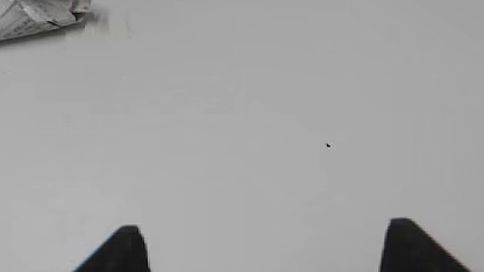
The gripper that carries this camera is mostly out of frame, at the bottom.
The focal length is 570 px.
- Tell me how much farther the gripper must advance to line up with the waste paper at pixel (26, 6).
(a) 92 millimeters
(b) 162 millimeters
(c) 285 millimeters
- (c) 285 millimeters
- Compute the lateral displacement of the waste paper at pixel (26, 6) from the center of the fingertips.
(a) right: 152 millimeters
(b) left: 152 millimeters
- (b) left: 152 millimeters
